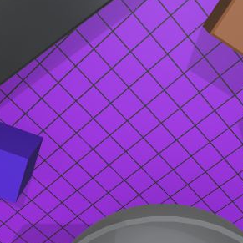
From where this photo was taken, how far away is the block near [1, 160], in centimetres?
Approximately 18.5 centimetres.
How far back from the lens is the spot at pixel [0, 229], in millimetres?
233 millimetres, roughly.
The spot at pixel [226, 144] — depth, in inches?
I'd say 7.9 inches.
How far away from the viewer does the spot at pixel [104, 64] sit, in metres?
The depth is 0.192 metres.
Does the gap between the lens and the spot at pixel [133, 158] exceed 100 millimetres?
Yep
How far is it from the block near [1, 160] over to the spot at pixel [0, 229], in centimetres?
My estimate is 7.0 centimetres.
